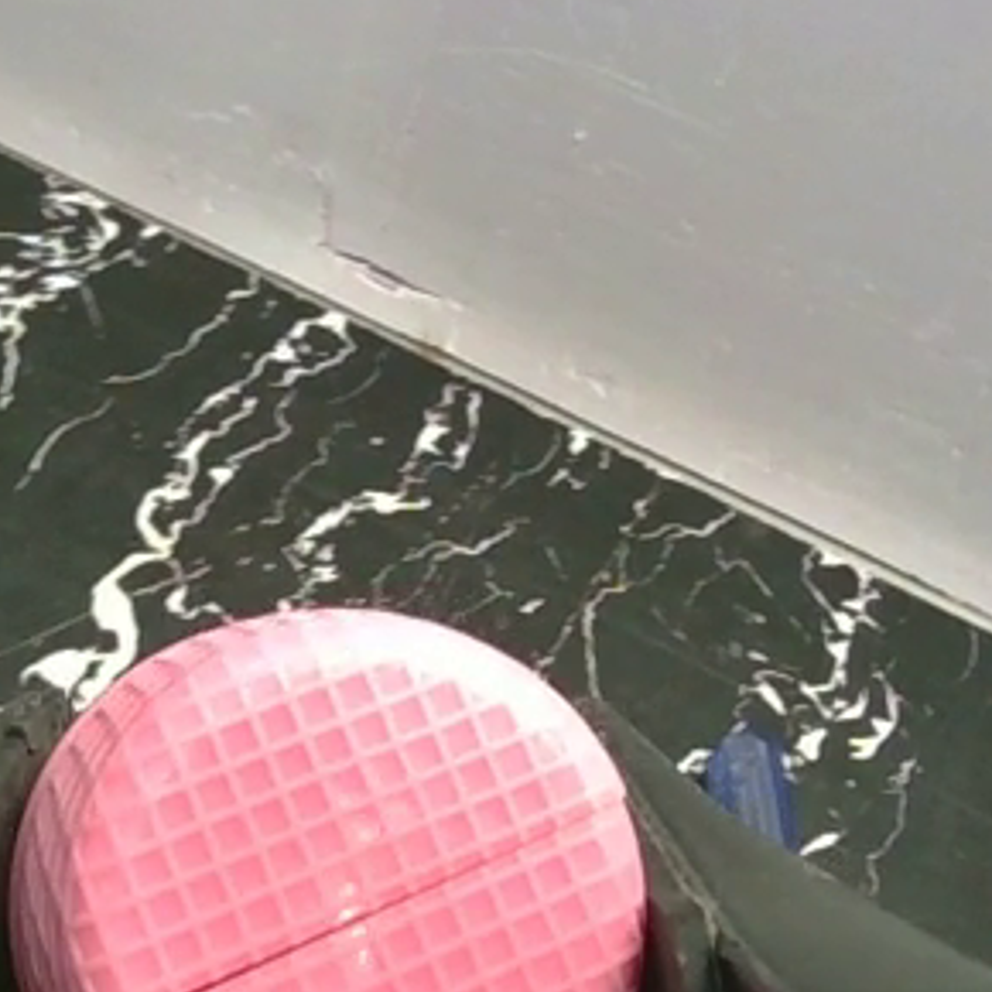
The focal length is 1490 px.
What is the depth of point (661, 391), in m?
0.559
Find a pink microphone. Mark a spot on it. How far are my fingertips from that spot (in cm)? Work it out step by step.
Where the fingertips would meet: pixel (303, 732), depth: about 14.9 cm
Pink microphone: pixel (323, 908), depth: about 10.3 cm
Forward = object depth - fingertip depth = 10.3 - 14.9 = -4.6 cm
Right of the fingertips: about 0.4 cm
Down from the fingertips: about 0.7 cm
Straight-line distance = sqrt(forward^2 + right^2 + down^2) = sqrt((-4.6)^2 + 0.4^2 + 0.7^2) = 4.7 cm
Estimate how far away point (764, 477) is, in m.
0.553
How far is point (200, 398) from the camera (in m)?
0.530
